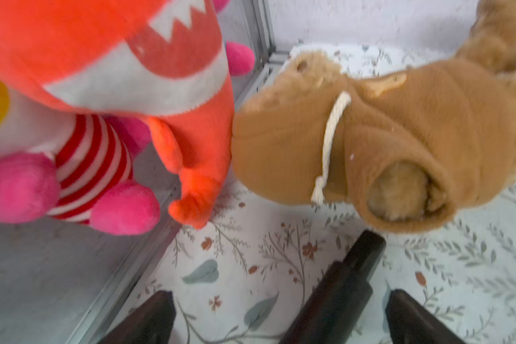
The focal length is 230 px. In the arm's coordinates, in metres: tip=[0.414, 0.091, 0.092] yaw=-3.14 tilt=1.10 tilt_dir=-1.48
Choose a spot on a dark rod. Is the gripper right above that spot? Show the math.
Dark rod: pixel (327, 305)
Spot straight below the gripper: (305, 313)
Error right in the image ≈ 0.013 m
Error up in the image ≈ 0.003 m
Image right, in the arm's axes = (cos(yaw), sin(yaw)) = (cos(-3.14), sin(-3.14)) = (-1.000, -0.002)
Image up, in the arm's axes = (-sin(yaw), cos(yaw)) = (0.002, -1.000)
Move = error right * image right + error up * image up = 0.013 * (-1.000, -0.002) + 0.003 * (0.002, -1.000) = (-0.013, -0.003) m
Target = tip + move = (0.414, 0.091) + (-0.013, -0.003) = (0.401, 0.088) m
Length of the move = sqrt((-0.013)^2 + (-0.003)^2) = 0.013 m
Lined up (within 0.02 m)? 0.013 < 0.02, so yes
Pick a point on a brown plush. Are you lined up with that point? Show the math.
Brown plush: pixel (381, 140)
Spot straight below the gripper: (305, 313)
Error right in the image ≈ 0.047 m
Error up in the image ≈ 0.059 m
Image right, in the arm's axes = (cos(yaw), sin(yaw)) = (cos(-3.14), sin(-3.14)) = (-1.000, -0.002)
Image up, in the arm's axes = (-sin(yaw), cos(yaw)) = (0.002, -1.000)
Move = error right * image right + error up * image up = 0.047 * (-1.000, -0.002) + 0.059 * (0.002, -1.000) = (-0.047, -0.059) m
Target = tip + move = (0.414, 0.091) + (-0.047, -0.059) = (0.367, 0.032) m
Length of the move = sqrt((-0.047)^2 + (-0.059)^2) = 0.075 m
Lined up (within 0.02 m)? 0.075 >= 0.02, so no
